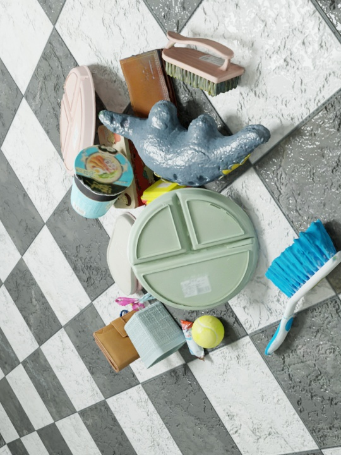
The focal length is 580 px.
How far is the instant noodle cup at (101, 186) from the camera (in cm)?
110.4
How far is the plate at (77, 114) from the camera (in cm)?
117.8
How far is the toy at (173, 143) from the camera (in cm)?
98.8
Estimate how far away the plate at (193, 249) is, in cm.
101.6
